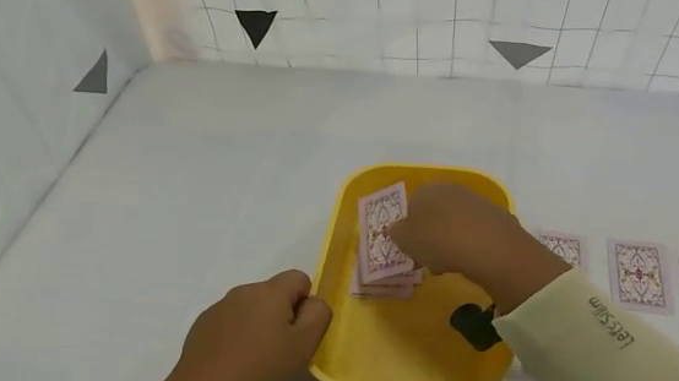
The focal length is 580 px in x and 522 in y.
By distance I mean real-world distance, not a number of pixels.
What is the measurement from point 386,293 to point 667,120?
43.6cm

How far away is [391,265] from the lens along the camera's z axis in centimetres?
48.9

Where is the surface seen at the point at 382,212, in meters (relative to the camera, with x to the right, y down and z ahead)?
(0.039, 0.022, 0.511)

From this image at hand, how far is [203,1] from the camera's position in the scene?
728 millimetres

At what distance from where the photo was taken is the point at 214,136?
716 mm

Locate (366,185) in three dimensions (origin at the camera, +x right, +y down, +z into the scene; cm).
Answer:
(2.7, -0.5, 54.9)

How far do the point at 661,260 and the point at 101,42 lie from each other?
0.661m

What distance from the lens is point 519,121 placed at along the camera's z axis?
0.687 meters

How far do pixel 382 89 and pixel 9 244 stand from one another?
1.451ft

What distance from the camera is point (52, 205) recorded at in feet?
2.138

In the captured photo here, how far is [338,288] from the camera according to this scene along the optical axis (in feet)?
1.775

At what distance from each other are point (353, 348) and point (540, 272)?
21.4 cm

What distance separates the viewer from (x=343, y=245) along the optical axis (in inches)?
21.83

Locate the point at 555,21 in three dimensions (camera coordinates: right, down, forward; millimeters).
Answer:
(253, -220, 648)

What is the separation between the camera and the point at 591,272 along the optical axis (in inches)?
20.92

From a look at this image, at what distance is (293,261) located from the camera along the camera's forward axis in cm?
57.1
